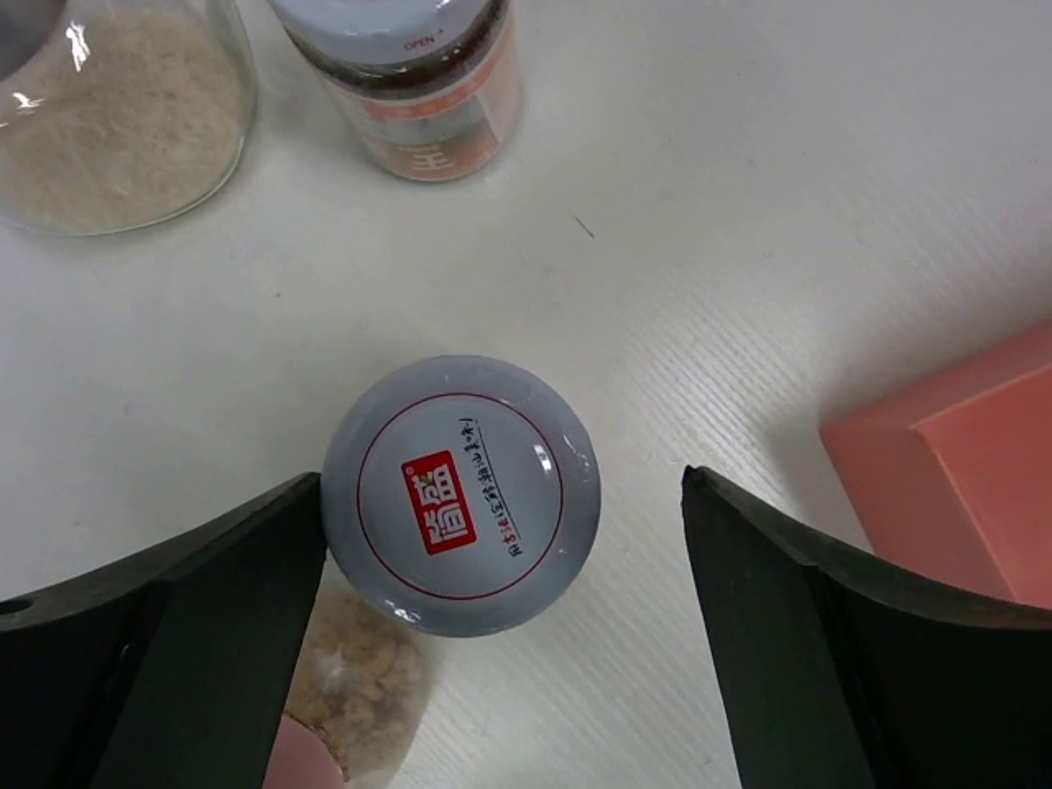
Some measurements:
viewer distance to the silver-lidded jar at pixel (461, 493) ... 138 mm
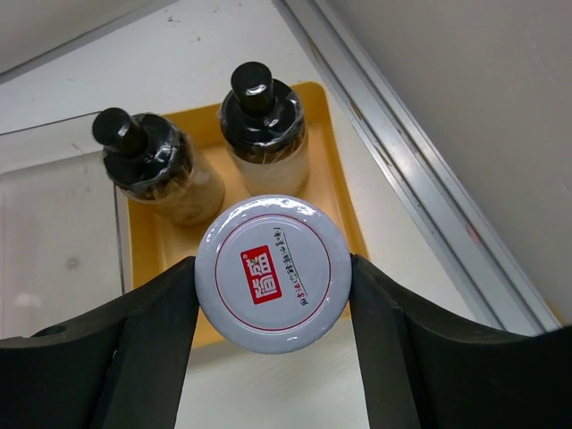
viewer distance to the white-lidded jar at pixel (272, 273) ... 134 mm
